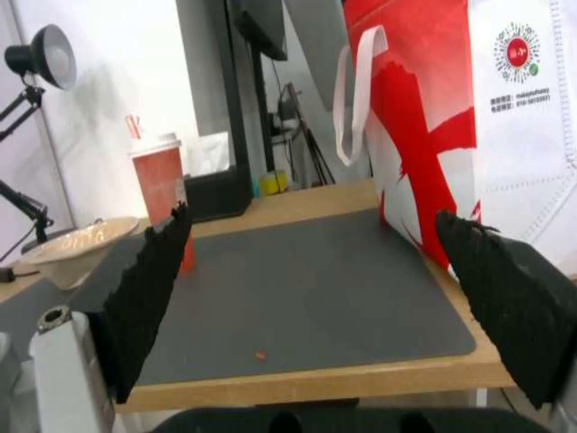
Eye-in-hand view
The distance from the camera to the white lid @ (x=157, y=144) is 19.0 inches.
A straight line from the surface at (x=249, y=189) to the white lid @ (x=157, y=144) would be 16.7 inches long.
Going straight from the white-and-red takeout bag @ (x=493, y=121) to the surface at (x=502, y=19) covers 2.9 inches.
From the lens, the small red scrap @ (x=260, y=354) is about 12.6 inches away.
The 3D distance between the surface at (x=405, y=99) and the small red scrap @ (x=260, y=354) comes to 10.8 inches.
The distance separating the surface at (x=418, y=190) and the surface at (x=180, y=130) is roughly 31.6 inches.
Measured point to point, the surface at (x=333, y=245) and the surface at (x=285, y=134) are 69.7 inches apart.
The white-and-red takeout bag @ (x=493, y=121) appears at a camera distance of 11.5 inches.
